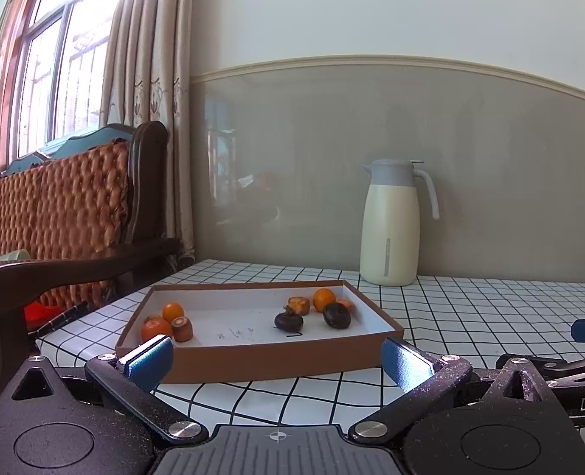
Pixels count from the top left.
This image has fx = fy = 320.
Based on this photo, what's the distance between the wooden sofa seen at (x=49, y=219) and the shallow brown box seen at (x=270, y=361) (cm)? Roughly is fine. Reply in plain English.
distance from the wooden sofa seen at (x=49, y=219) to the shallow brown box seen at (x=270, y=361) is roughly 93 cm

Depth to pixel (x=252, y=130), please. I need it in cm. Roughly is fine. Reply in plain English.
Seen from the camera, pixel (x=252, y=130) lies at a depth of 84 cm.

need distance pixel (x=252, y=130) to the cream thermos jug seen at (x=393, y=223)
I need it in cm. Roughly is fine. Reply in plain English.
The distance of pixel (x=252, y=130) from the cream thermos jug seen at (x=393, y=223) is about 46 cm.

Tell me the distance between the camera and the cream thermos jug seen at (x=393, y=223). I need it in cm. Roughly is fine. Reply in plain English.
The scene depth at the cream thermos jug seen at (x=393, y=223) is 64 cm.

